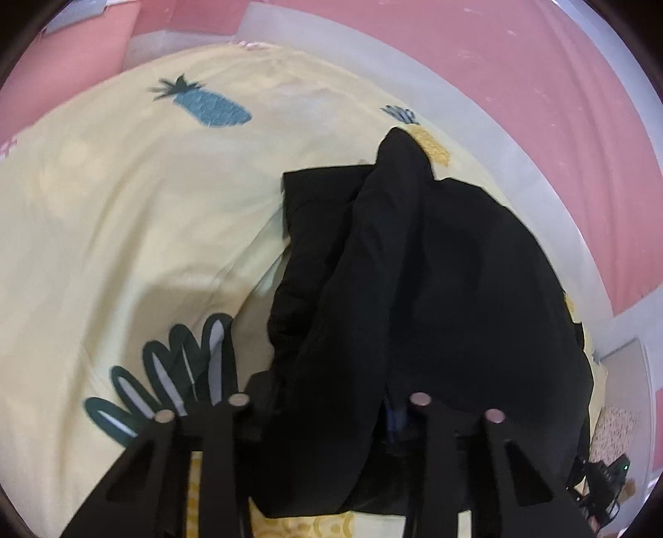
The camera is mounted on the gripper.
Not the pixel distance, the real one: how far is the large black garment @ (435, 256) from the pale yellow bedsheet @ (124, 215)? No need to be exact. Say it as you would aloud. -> Twenty-four centimetres
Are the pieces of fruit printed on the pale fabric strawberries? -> No, they are pineapples.
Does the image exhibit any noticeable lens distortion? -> Yes, it has a curved, fisheye-like distortion.
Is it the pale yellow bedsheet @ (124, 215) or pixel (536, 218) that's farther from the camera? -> Pixel (536, 218)
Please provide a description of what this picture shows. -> A wide-angle view shows black gripper fingers at a folded black cloth item lying on pale yellow fabric with a pineapple print, with pink and white surfaces beyond it.
